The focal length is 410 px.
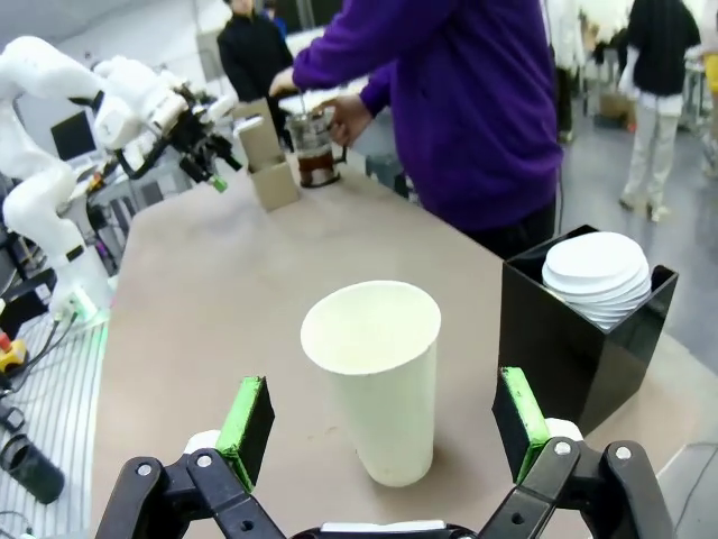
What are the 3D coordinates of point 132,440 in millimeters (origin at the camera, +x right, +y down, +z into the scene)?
(-263, 188, 400)

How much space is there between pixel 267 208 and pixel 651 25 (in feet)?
8.092

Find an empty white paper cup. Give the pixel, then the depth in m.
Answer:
(375, 383), 0.225 m

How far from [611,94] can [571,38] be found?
3.911ft

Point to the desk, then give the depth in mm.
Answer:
(202, 302), 616 mm

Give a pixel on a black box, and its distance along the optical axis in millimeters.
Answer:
(551, 338), 289 millimeters

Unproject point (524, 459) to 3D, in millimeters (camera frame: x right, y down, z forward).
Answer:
(45, 49, 97)

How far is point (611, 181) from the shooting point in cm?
266.7

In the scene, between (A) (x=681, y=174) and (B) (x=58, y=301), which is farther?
(A) (x=681, y=174)

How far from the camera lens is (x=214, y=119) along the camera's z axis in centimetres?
72.0

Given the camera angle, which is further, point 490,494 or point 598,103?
point 598,103

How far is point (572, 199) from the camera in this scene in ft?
8.275

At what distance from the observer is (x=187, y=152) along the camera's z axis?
72.1cm

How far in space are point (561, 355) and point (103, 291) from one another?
3.458ft

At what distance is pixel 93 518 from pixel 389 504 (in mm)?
316

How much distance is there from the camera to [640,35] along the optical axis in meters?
1.714

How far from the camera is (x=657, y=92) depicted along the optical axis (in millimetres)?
1860

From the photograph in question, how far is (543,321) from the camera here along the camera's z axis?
291 mm

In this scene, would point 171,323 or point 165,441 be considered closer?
point 165,441

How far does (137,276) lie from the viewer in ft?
2.429
